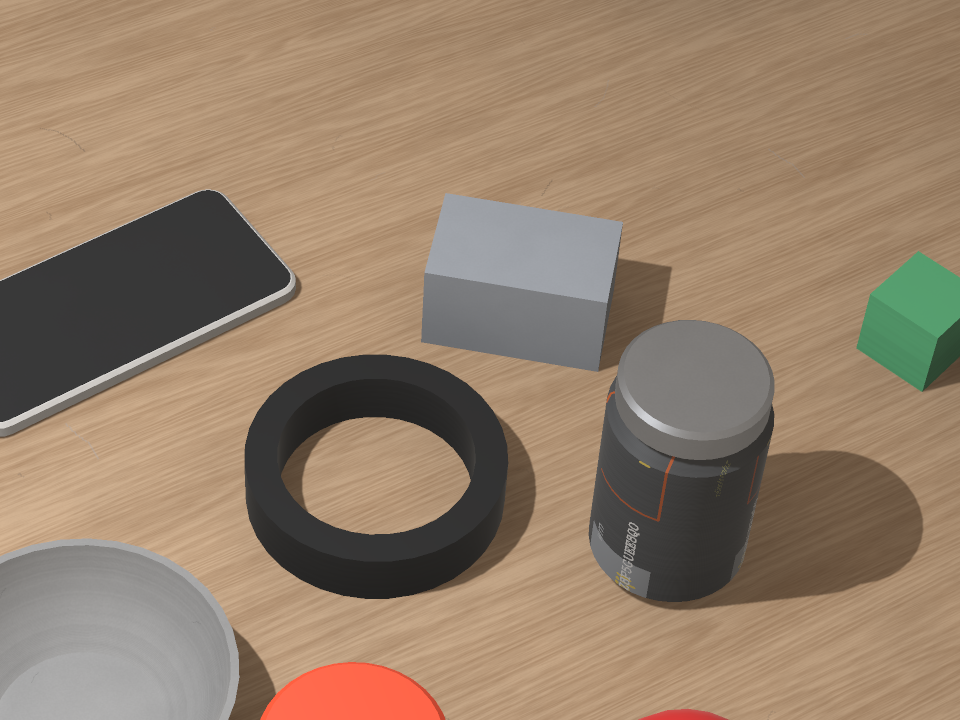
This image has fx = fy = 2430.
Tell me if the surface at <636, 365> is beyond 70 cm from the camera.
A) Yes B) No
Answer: A) Yes
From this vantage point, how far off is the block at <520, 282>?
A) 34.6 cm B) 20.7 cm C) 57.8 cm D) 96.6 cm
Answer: D) 96.6 cm
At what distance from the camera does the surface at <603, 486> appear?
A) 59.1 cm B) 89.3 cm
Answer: B) 89.3 cm
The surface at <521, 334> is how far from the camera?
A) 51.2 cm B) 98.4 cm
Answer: B) 98.4 cm
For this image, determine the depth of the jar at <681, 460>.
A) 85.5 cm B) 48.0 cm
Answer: A) 85.5 cm
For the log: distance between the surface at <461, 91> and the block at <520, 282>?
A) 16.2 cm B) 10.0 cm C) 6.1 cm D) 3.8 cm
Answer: A) 16.2 cm
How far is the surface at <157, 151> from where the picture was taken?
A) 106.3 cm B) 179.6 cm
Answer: A) 106.3 cm
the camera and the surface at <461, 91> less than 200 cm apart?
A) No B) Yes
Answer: B) Yes
